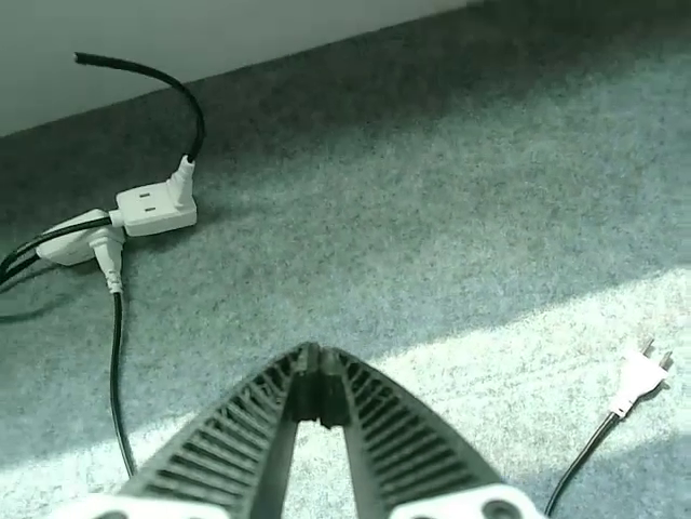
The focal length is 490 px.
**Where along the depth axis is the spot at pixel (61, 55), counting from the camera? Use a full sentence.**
Measured from the camera, the spot at pixel (61, 55) is 36.1 cm away.

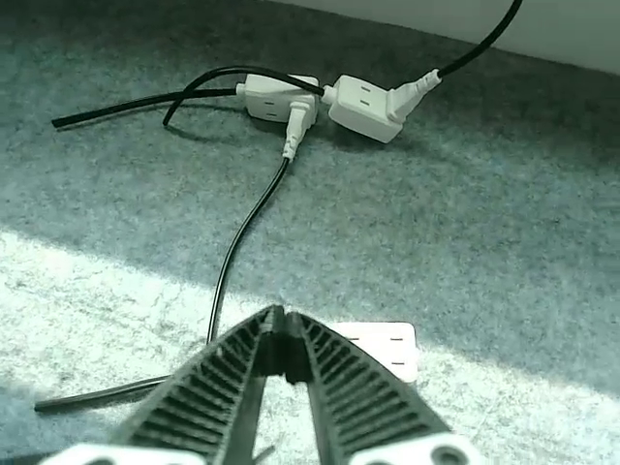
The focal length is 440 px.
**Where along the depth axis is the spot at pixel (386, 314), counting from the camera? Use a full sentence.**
Measured from the camera, the spot at pixel (386, 314) is 24.7 cm away.

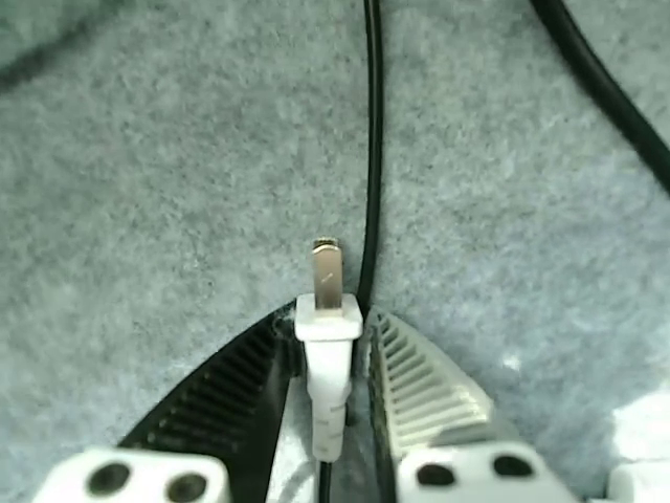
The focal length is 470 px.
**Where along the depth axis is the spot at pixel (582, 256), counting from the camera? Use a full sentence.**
Measured from the camera, the spot at pixel (582, 256) is 11.4 cm away.

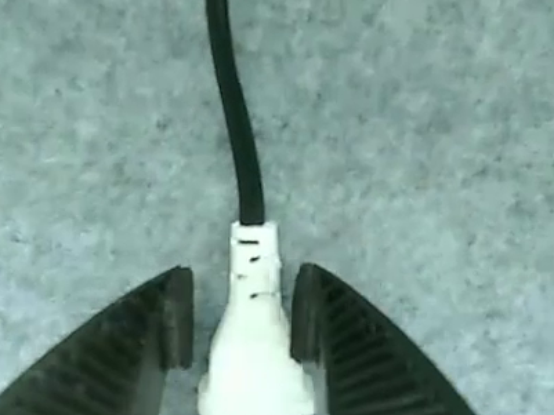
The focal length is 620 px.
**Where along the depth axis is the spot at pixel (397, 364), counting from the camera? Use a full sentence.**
Measured from the camera, the spot at pixel (397, 364) is 9.9 cm away.

